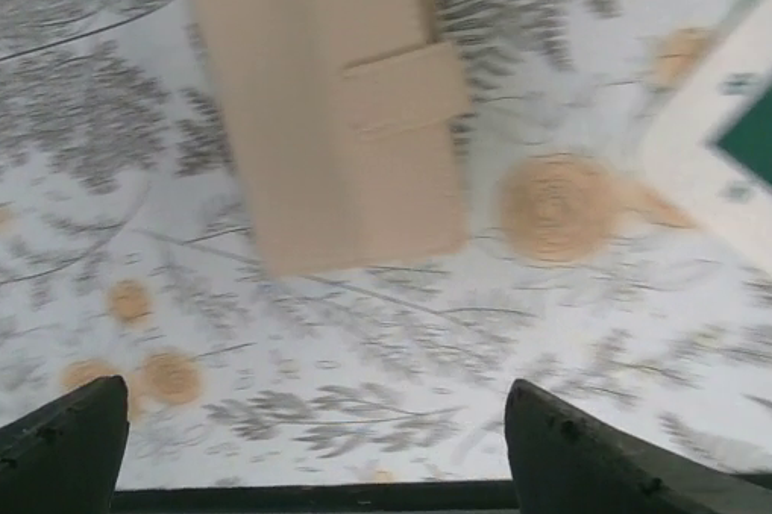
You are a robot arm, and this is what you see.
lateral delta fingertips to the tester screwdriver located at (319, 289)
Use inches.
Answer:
Tester screwdriver not found
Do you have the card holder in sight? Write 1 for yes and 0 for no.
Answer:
1
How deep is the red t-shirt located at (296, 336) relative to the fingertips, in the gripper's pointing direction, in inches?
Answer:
No red t-shirt in this image
